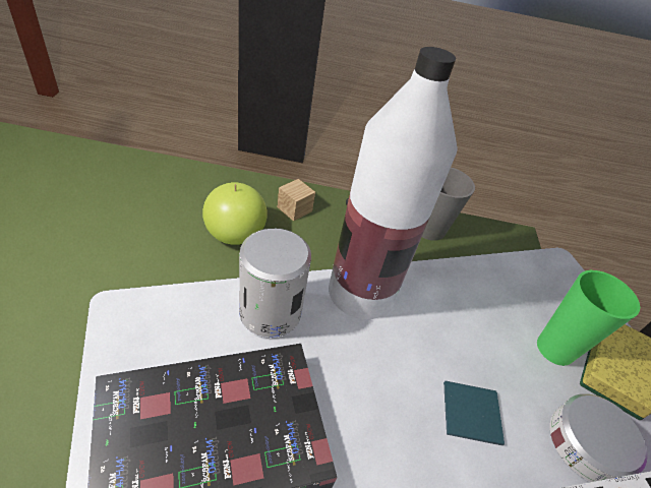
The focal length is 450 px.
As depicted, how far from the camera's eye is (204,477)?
37.8cm

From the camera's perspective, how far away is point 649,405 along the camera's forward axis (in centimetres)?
49.3

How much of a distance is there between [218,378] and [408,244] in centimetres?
23.5

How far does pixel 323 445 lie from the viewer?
1.347 feet

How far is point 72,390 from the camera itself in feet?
1.450

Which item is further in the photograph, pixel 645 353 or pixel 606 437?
pixel 645 353

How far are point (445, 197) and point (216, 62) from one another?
2.411m

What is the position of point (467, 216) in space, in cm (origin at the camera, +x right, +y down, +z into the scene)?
(23.1, -4.5, 72.8)

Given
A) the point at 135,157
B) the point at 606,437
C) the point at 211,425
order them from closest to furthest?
the point at 211,425 < the point at 606,437 < the point at 135,157

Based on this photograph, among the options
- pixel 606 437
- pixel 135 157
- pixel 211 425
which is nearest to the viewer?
pixel 211 425

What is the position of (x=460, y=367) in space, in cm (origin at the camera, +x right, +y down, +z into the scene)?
(15.8, 14.5, 52.5)

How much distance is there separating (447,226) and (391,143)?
0.964ft

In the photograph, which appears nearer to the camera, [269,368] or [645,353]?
[269,368]

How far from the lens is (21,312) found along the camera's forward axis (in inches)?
19.43

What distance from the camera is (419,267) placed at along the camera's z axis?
629 mm

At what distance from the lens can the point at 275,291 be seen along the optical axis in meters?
0.451

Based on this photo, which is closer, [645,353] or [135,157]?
[645,353]

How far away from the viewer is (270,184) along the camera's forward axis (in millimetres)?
712

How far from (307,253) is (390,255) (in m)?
0.087

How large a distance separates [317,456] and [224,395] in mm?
105

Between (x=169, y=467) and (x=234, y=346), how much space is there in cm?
14.6

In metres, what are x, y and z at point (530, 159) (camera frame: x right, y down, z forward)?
(1.089, -0.451, 2.381)

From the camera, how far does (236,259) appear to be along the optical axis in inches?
23.30
